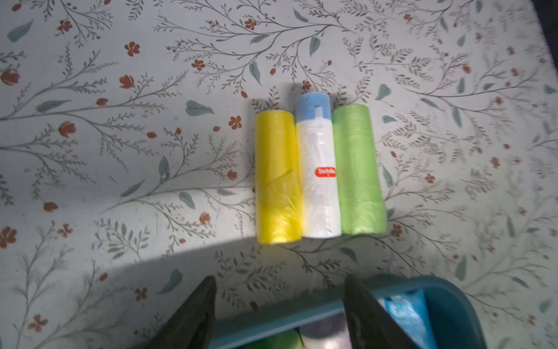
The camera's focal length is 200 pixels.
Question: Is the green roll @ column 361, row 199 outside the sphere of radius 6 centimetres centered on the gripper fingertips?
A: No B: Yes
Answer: B

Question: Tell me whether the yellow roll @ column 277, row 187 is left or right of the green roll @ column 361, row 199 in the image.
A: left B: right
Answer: A

